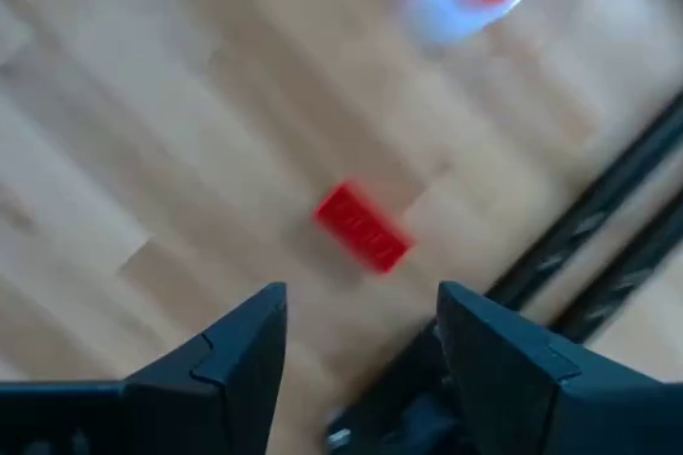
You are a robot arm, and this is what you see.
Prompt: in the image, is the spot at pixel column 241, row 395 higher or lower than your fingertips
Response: Lower

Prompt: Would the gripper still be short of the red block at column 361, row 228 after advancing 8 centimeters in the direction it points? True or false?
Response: True

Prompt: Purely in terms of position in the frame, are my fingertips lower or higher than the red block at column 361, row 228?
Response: Lower

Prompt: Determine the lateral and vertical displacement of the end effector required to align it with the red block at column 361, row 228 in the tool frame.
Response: 1.2 centimeters to the right, 4.1 centimeters down

